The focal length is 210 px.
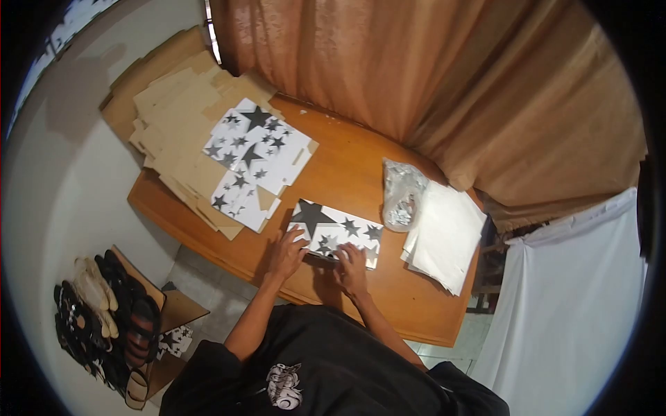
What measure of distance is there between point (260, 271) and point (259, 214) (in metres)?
0.192

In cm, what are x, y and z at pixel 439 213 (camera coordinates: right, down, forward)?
(45.4, 1.8, 78.1)

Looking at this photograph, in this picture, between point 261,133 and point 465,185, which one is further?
point 465,185

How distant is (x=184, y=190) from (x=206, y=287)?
87.3 cm

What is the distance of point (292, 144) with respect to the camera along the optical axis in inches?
30.27

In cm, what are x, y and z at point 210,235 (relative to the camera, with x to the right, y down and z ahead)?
(-39.8, 9.2, 65.0)

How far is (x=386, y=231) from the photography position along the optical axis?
750 mm

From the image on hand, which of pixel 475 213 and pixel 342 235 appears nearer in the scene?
pixel 342 235

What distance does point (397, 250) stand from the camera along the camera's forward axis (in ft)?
2.411

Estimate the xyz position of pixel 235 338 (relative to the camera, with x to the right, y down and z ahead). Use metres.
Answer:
(-0.183, 0.258, 0.340)

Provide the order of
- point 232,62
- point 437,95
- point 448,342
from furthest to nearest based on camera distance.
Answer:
1. point 232,62
2. point 448,342
3. point 437,95

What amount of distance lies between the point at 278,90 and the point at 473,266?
116.7 cm

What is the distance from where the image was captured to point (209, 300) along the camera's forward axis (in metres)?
1.170

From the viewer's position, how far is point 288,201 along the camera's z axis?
735mm

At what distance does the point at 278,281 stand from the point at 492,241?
1.811m

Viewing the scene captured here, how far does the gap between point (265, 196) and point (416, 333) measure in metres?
0.734

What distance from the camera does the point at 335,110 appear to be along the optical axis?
879mm

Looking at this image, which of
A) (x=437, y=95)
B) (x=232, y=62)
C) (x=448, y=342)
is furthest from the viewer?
(x=232, y=62)

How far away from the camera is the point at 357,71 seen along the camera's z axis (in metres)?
0.597

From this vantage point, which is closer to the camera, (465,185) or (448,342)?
(448,342)

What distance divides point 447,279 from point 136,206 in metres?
1.320

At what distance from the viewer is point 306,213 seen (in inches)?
24.79

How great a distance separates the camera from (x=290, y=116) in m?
0.822
